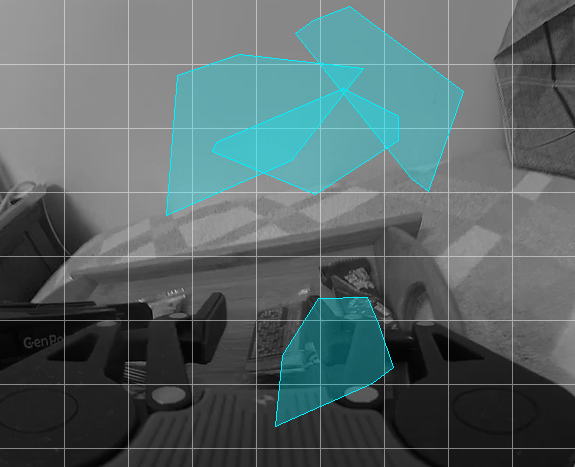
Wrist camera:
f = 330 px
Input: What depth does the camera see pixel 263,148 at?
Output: 476 millimetres.
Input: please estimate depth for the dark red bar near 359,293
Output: Roughly 197 millimetres.
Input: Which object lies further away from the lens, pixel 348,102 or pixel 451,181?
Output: I think pixel 348,102.
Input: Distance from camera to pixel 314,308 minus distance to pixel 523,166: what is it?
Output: Approximately -211 millimetres.
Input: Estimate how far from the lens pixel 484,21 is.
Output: Close to 329 millimetres.
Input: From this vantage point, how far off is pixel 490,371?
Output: The depth is 60 millimetres.
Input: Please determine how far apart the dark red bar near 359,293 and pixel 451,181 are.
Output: roughly 238 millimetres
